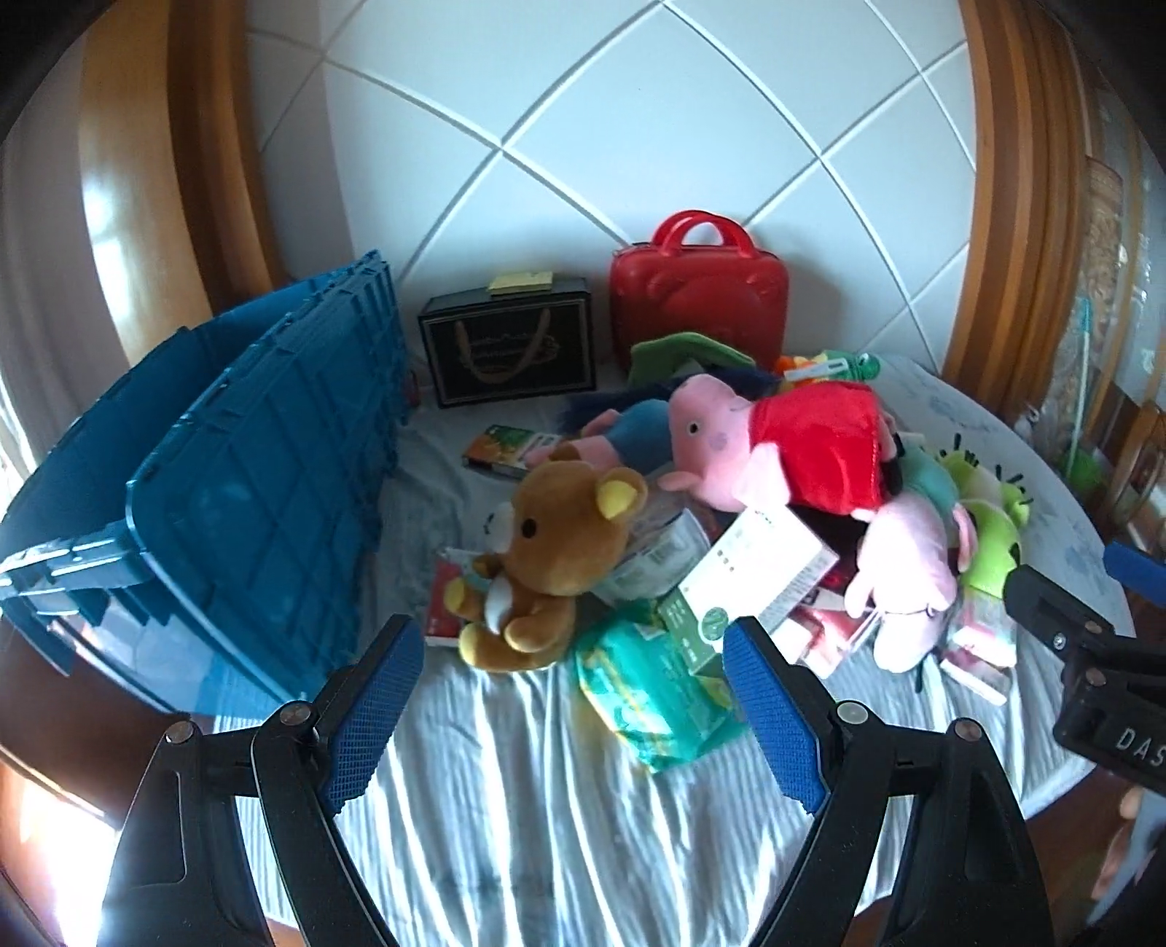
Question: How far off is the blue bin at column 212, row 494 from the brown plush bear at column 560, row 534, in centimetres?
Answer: around 22.8 centimetres

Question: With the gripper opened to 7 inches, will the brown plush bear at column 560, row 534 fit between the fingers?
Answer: yes

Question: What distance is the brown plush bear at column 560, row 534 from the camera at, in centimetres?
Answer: around 31.7 centimetres

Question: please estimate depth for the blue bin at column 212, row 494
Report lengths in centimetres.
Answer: around 18.2 centimetres

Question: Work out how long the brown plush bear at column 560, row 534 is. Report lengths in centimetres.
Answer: around 17.2 centimetres

